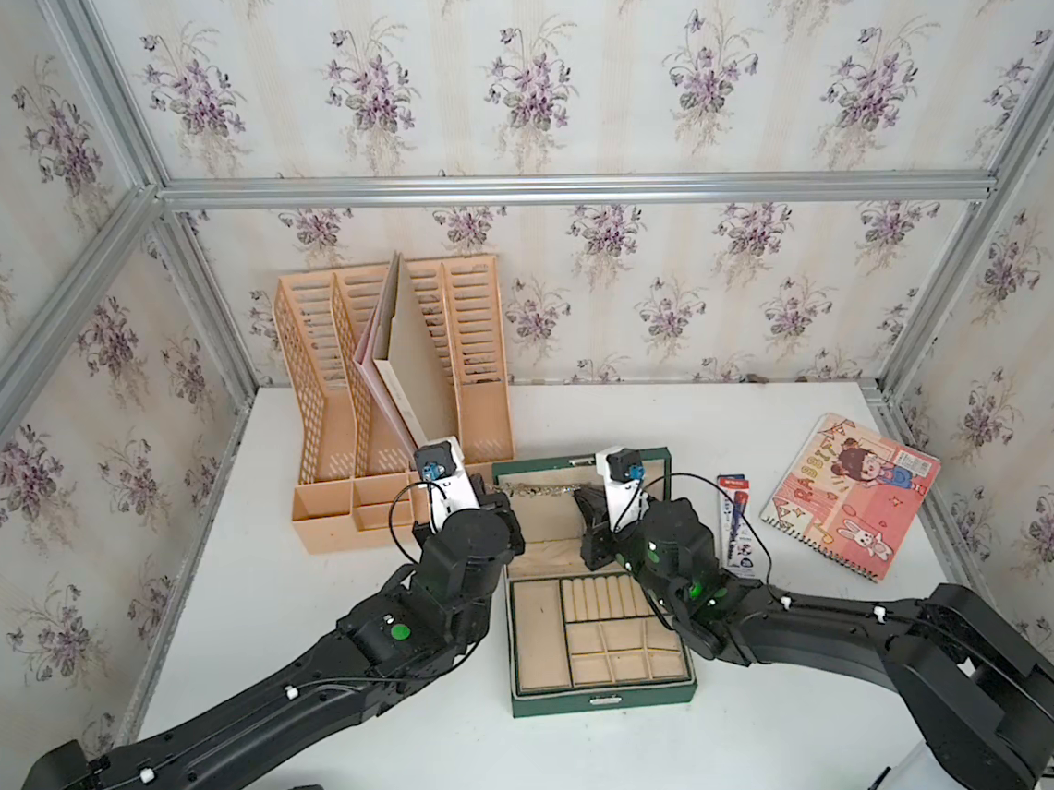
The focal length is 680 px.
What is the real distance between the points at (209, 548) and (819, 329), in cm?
107.7
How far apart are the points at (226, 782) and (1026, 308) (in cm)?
111.0
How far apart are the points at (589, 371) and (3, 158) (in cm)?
86.4
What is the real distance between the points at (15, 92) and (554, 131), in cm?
62.3
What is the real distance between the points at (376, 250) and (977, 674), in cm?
93.7
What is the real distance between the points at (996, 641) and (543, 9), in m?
0.82
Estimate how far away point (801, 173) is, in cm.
99.1
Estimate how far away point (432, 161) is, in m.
0.97
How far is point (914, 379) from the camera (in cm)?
122.9
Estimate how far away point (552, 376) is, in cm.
126.7
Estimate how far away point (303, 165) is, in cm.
96.9
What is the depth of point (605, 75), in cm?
89.0
